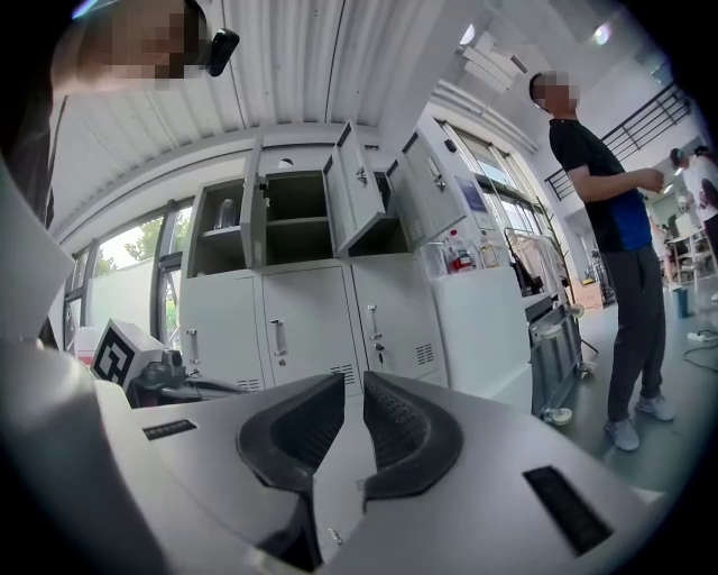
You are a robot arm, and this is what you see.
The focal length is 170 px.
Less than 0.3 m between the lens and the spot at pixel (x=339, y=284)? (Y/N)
N
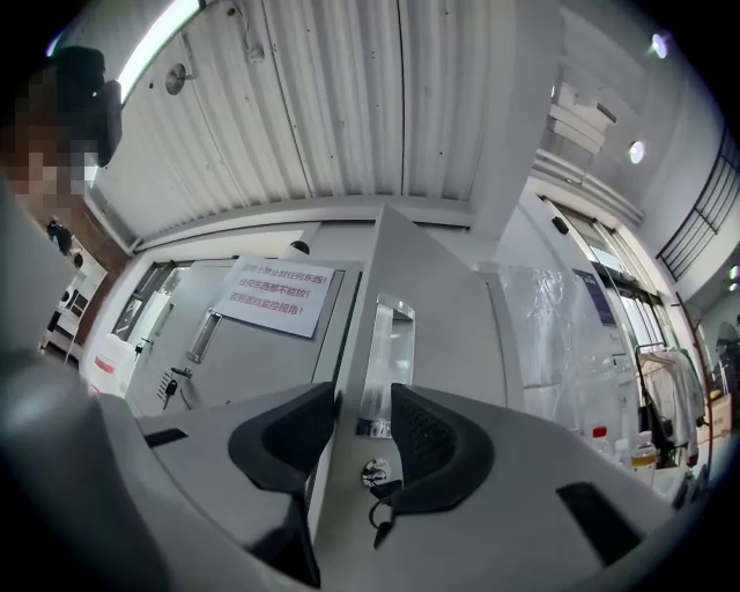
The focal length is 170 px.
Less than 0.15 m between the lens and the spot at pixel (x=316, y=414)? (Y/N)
Y
